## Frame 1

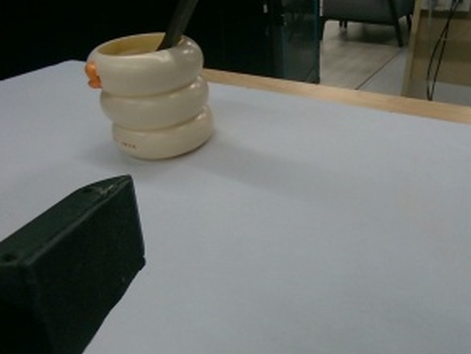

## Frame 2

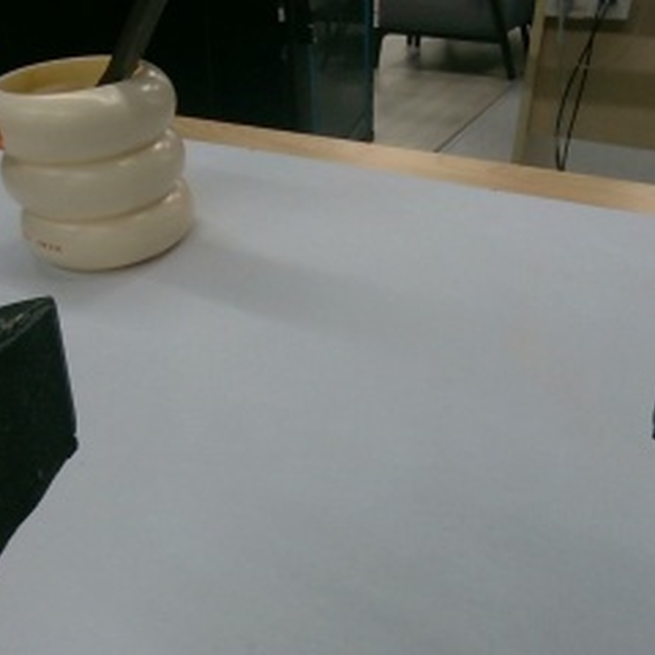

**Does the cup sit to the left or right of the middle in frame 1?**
Left.

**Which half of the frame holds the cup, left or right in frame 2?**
Left.

